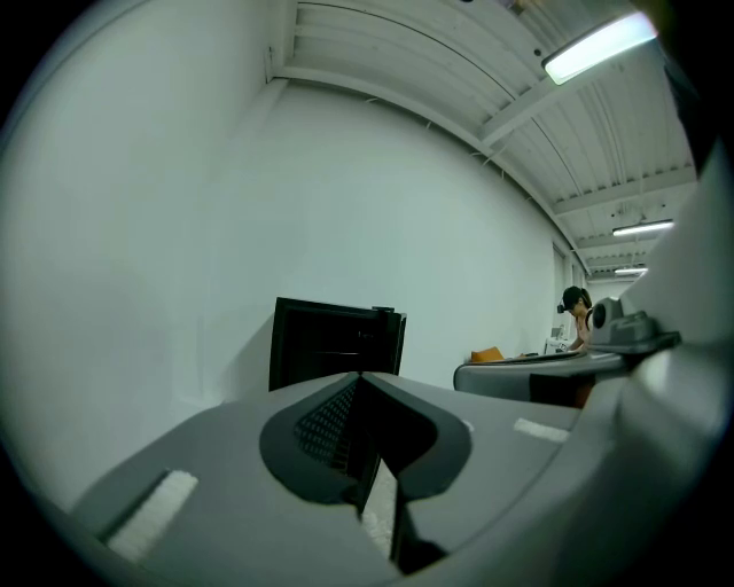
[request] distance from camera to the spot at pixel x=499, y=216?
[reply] 1.48 m
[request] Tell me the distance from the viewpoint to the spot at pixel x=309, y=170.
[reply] 0.91 m
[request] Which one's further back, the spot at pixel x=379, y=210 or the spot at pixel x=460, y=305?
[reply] the spot at pixel x=460, y=305
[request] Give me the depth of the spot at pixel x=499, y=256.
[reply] 1.43 m
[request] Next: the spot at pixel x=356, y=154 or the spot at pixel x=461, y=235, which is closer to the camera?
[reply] the spot at pixel x=356, y=154
